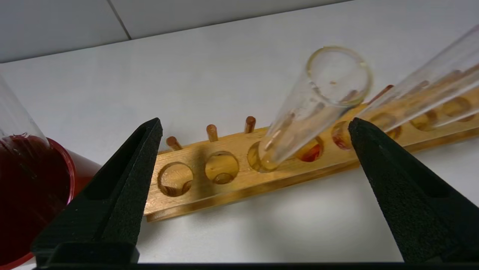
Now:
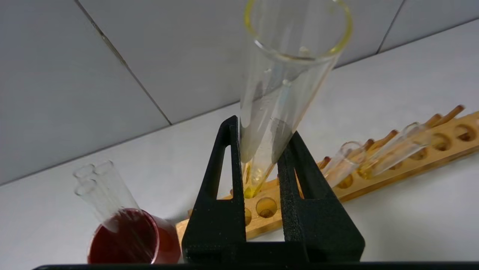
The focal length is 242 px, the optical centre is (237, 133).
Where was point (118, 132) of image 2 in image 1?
[42, 34]
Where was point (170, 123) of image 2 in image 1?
[129, 38]
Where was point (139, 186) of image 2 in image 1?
[70, 117]
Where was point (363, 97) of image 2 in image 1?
[390, 38]
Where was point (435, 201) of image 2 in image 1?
[466, 175]
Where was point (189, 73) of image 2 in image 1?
out of view
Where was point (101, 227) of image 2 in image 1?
out of view
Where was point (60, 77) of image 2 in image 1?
out of view
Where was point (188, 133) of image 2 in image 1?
[152, 54]
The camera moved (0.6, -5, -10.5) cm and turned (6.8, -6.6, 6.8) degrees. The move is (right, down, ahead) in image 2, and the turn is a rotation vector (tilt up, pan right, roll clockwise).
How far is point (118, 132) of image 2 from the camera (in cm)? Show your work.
Same point in image 1: (42, 34)
Lens distortion: small
Corrected for the turn = (42, 34) rotated by (-6.8, 6.6, -6.8) degrees = (82, 92)
Shift in y = 92 - 132 = -40 px
Pixels from centre = 92 - 133 = -41 px
Depth = (focal length · move down - pixels from centre · move ahead) / shift = (242 · (-5) - (-41) · (-10.5)) / (-40) = (-1210 - 430.5) / (-40) = -1640.5 / (-40) = 41.0 cm
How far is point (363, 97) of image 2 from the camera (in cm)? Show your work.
Same point in image 1: (390, 38)
Lens distortion: small
Corrected for the turn = (390, 38) rotated by (-6.8, 6.6, -6.8) degrees = (412, 44)
Shift in y = 44 - 97 = -53 px
Pixels from centre = 44 - 133 = -89 px
Depth = (focal length · move down - pixels from centre · move ahead) / shift = (242 · (-5) - (-89) · (-10.5)) / (-53) = (-1210 - 934.5) / (-53) = -2144.5 / (-53) = 40.5 cm
